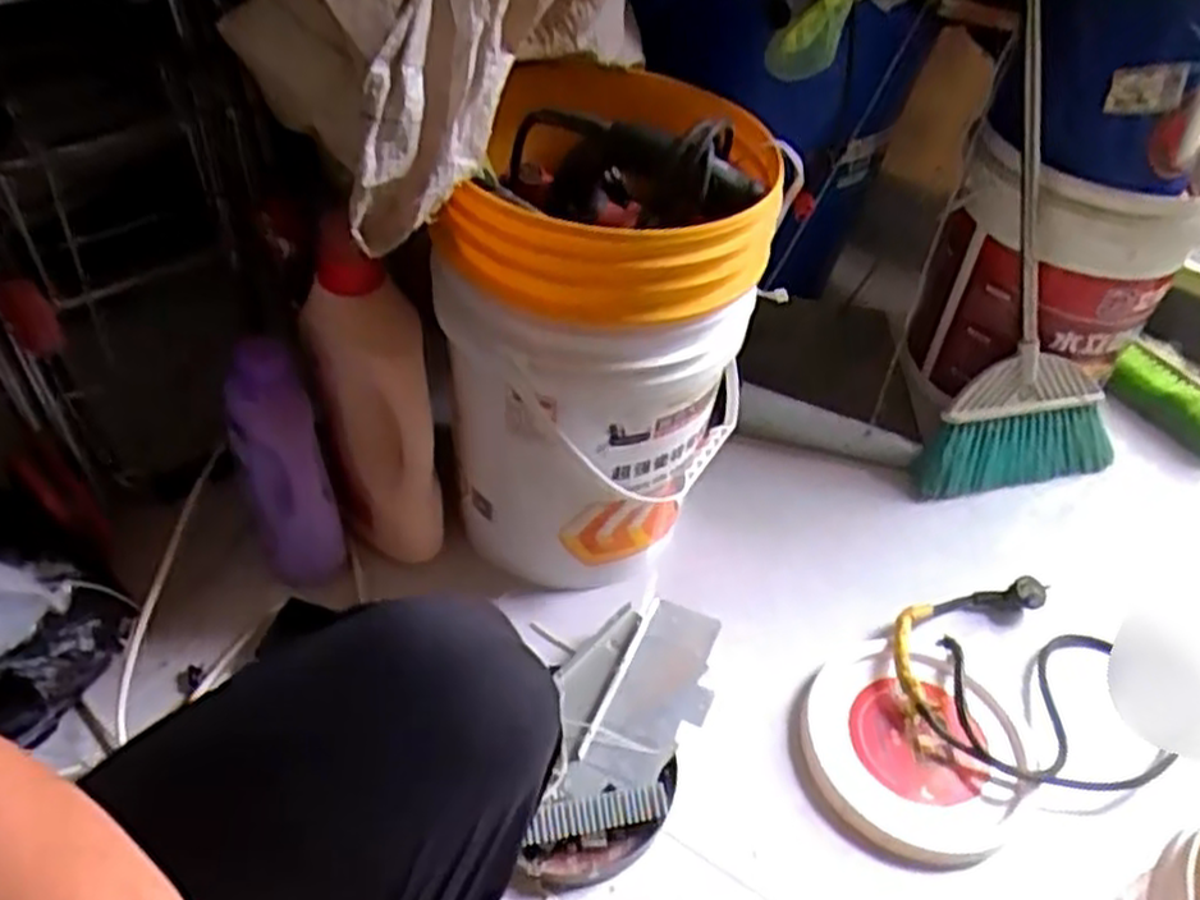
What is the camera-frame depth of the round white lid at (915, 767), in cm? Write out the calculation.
Edges: (799, 705), (1020, 814)
Physical size across the line of sight ~ 24.5 cm
Apparent size = sqrt((1020 - 799)**2 + (814 - 705)**2) = 246 px
Focal length ~ 940 px
Distance = focal length * physical size / apparent size = 940 * 24.5 / 246 = 93.6 cm
